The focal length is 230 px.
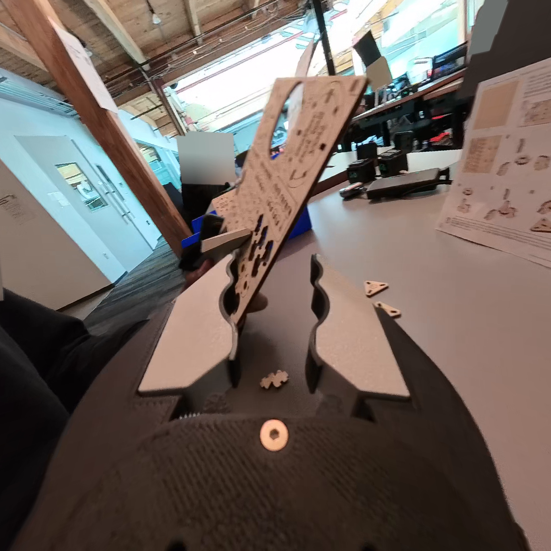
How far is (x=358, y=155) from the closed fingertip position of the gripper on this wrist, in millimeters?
667

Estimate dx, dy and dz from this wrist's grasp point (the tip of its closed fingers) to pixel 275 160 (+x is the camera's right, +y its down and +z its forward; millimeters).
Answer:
(0, -72, 21)

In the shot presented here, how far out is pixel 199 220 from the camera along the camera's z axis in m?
0.65

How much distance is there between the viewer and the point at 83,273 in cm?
352.8

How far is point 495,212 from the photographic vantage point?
257mm

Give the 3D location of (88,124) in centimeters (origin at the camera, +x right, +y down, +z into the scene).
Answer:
(-120.3, -97.0, 148.5)

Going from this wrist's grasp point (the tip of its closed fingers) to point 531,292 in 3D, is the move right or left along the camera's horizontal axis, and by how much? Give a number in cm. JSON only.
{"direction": "right", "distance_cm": 22.2}

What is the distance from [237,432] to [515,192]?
33.8cm

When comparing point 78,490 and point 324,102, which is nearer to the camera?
point 78,490

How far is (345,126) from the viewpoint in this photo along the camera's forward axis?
102 millimetres

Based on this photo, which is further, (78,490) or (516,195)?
(516,195)

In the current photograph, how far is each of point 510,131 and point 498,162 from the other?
2.8cm

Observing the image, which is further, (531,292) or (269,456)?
(531,292)

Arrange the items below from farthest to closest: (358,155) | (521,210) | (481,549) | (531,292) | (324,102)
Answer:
(358,155) → (521,210) → (531,292) → (324,102) → (481,549)

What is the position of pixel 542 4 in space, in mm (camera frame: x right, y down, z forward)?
(246, -250, 213)

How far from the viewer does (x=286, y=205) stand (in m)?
0.14

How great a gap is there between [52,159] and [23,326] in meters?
4.89

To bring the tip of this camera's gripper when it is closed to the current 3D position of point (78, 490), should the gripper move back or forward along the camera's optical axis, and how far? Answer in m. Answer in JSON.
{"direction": "back", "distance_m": 0.108}

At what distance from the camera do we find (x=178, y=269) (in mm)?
3171

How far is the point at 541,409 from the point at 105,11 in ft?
16.96

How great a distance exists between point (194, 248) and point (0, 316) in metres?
0.27

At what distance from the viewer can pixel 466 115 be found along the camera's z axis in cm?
191.6

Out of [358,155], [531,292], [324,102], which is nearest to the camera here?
[324,102]

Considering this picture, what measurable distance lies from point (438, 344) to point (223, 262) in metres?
0.19

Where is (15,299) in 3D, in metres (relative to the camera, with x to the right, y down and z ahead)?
(-0.345, 0.032, 0.306)

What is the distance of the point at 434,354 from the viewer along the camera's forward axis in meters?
0.19

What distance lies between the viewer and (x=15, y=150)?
3105 mm
